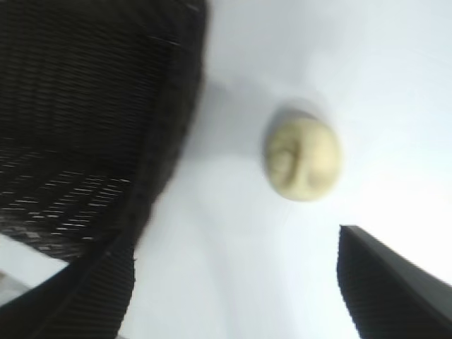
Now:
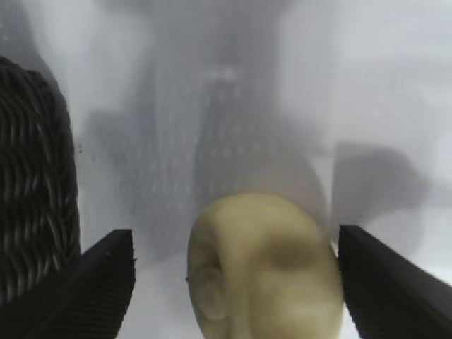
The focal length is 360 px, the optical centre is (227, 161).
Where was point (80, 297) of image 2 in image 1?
on the gripper
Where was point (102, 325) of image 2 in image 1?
on the gripper
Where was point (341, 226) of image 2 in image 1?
on the gripper
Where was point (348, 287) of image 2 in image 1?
on the gripper
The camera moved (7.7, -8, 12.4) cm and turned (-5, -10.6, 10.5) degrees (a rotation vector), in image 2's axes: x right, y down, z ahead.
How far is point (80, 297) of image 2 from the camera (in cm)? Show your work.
Same point in image 1: it moves with the camera, so can't triangulate
Estimated depth ≈ 8.7 cm
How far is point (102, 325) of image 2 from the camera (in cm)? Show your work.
Same point in image 1: it moves with the camera, so can't triangulate
Estimated depth ≈ 9.8 cm
